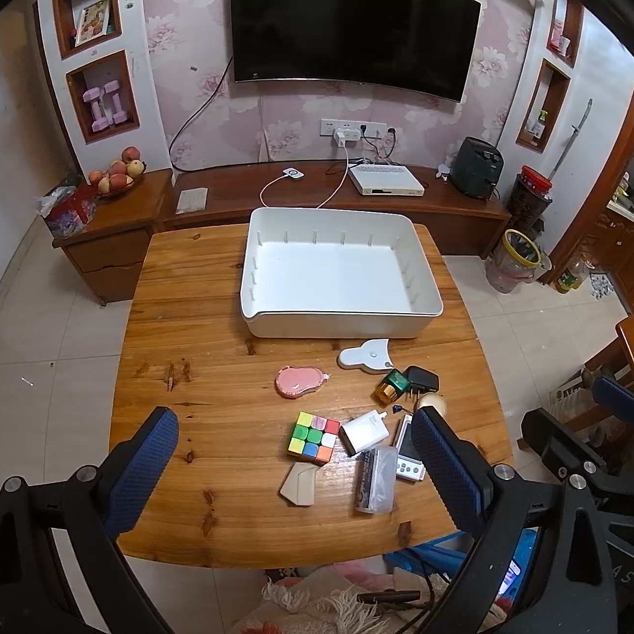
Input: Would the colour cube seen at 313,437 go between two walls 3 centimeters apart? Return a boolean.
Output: false
